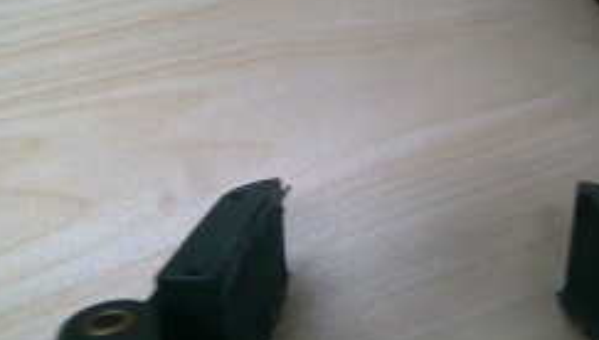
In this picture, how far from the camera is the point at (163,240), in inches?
Depth: 5.6 in.
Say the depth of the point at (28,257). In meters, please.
It's roughly 0.144 m from the lens.
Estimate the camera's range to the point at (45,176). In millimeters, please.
Looks like 155 mm.
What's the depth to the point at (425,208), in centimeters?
About 14.2 cm from the camera.
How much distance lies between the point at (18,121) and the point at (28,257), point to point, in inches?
They're about 1.7 in apart.
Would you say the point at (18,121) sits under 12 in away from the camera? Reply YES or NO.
YES
